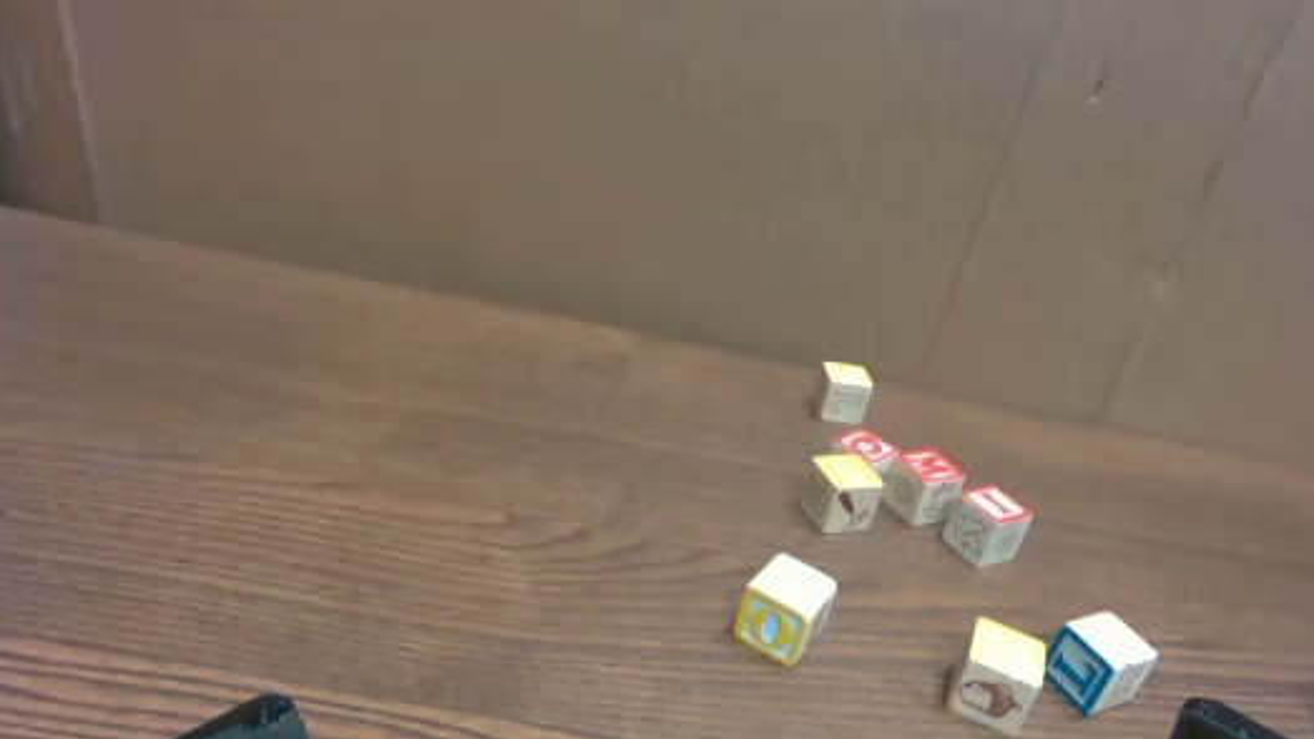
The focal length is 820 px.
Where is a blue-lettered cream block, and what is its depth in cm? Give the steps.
Position in the image: (1104, 657)
Edges: (1060, 630), (1134, 695)
Size in pixels = √((1134 − 1060)² + (695 − 630)²) = 98 px
Real size ≈ 4.2 cm
Depth = focal length × real size ÷ size in pixels = 820 × 4.2 ÷ 98 = 35.1 cm
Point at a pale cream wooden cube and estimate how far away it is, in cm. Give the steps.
Position in the image: (998, 679)
Edges: (979, 723), (1018, 631)
Size in pixels = √((1018 − 979)² + (723 − 631)²) = 100 px
Real size ≈ 4.1 cm
Depth = focal length × real size ÷ size in pixels = 820 × 4.1 ÷ 100 = 33.6 cm
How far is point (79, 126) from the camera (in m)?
0.569
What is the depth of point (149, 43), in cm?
53.8
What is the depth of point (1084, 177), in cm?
54.6
